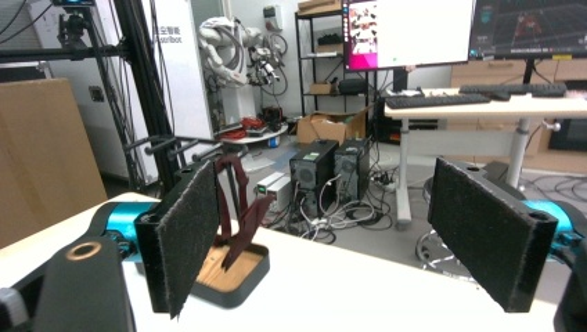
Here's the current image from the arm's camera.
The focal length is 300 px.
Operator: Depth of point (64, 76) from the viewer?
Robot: 2.17 metres
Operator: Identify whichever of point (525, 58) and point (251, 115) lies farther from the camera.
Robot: point (251, 115)
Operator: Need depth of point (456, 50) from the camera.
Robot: 1.47 metres
